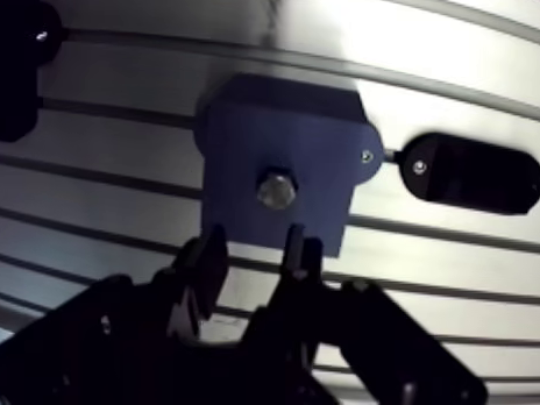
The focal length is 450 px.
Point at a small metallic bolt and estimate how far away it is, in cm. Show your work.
Location: (277, 192)
Endpoints: (265, 205), (289, 177)
Apparent size = sqrt((289 - 265)^2 + (205 - 177)^2) = 37 px
True size ≈ 1.8 cm
Depth = focal length * true size / apparent size = 450 * 1.8 / 37 = 21.9 cm
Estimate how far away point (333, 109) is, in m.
0.22
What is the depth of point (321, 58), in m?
0.26
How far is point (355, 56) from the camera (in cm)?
25.5
